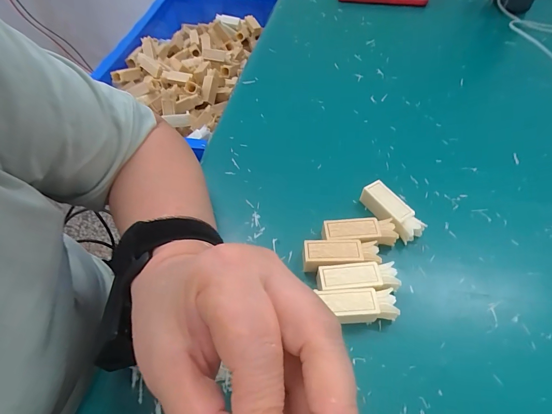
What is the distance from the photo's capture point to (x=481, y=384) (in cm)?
22.2

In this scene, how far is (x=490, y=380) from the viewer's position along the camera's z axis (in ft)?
0.73

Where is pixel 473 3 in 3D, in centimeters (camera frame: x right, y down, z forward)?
(38.6, -39.8, 63.3)

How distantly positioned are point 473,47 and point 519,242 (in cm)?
38.0

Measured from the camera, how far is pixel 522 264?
276 millimetres

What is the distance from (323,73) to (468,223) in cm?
27.6

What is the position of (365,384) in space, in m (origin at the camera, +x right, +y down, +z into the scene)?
(0.062, 0.122, 0.222)

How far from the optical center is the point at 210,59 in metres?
0.63

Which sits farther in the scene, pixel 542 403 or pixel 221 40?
pixel 221 40

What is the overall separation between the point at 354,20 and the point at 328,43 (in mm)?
104

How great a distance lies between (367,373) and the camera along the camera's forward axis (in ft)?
0.74

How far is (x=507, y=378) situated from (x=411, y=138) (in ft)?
0.81

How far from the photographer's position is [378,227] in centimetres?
27.6

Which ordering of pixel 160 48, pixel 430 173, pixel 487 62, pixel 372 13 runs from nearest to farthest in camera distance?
pixel 430 173
pixel 487 62
pixel 372 13
pixel 160 48

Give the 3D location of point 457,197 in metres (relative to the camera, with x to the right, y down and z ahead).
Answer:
(0.180, -0.009, 0.320)

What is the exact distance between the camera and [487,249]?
0.938 feet

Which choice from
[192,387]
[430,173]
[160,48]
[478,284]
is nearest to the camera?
[192,387]

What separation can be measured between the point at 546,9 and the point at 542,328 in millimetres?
735

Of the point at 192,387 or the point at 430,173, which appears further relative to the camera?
the point at 430,173

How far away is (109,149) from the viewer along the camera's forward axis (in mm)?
239

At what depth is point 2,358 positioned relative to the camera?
0.18 m

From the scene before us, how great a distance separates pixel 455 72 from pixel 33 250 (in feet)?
1.76

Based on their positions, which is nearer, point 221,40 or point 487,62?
point 487,62
